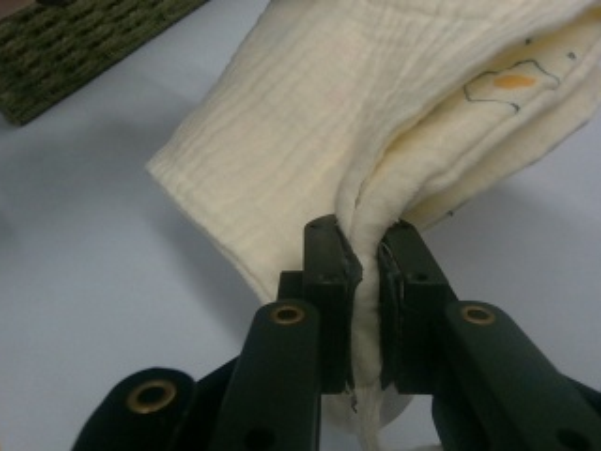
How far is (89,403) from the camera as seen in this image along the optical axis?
0.19 metres

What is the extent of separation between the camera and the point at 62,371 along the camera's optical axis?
199 millimetres

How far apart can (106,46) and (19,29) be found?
53 millimetres

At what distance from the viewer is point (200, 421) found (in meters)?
0.06

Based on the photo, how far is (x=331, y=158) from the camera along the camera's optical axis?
0.13m

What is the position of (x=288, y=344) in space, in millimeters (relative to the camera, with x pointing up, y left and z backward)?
(-19, 2, -65)

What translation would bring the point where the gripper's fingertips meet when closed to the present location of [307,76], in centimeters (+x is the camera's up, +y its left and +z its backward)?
(6.3, 1.2, -3.7)

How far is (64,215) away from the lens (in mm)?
251

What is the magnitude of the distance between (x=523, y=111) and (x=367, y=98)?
49 millimetres

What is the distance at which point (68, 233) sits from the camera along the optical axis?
0.793ft

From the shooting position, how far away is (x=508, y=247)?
0.18 m

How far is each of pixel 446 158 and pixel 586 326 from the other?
0.11 meters

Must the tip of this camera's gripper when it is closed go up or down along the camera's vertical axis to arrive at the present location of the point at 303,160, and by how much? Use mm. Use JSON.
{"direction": "up", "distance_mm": 30}

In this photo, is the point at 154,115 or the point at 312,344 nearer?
the point at 312,344

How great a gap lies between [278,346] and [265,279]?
0.183ft

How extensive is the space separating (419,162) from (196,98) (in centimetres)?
22.0

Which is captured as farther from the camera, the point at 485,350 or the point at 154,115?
the point at 154,115

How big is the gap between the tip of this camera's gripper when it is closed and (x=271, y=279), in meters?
0.03

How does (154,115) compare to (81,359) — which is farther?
(154,115)

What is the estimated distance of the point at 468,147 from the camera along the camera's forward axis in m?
0.10

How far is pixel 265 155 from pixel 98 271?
0.447ft

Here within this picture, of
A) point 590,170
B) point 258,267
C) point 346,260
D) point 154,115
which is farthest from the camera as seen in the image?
point 154,115

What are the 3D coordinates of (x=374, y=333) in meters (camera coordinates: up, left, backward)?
(-0.024, -0.017, -0.090)

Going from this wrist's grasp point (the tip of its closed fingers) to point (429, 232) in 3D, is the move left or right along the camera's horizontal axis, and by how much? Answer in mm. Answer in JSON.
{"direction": "right", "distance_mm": 47}

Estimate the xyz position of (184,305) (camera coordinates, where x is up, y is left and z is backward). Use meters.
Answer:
(-0.039, 0.056, -0.201)

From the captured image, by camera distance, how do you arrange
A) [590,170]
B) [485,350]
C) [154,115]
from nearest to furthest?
[485,350] < [590,170] < [154,115]

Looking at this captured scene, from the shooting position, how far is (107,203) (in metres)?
0.25
